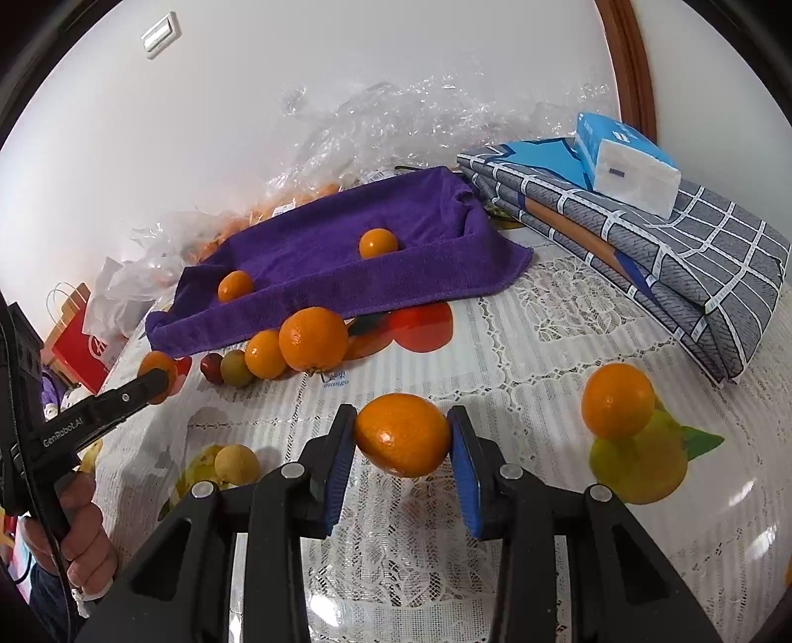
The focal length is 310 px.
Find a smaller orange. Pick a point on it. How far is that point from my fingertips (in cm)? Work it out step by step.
Where the fingertips would meet: at (404, 420), depth ≈ 12.9 cm
Smaller orange: at (402, 435), depth ≈ 10.0 cm
Ahead = object depth − fingertip depth = 10.0 − 12.9 = -2.9 cm
Right of the fingertips ≈ -0.1 cm
Down from the fingertips ≈ -0.3 cm
Total distance = √(ahead² + right² + down²) = √((-2.9)² + (-0.1)² + (-0.3)²) = 2.9 cm
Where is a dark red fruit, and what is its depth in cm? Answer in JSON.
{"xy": [212, 368], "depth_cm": 20.4}
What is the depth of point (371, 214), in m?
0.347
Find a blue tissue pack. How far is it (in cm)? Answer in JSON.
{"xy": [628, 163], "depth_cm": 17.4}
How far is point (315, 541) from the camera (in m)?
0.111
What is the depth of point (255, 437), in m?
0.166
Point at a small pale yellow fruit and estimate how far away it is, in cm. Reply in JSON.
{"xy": [237, 464], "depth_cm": 13.6}
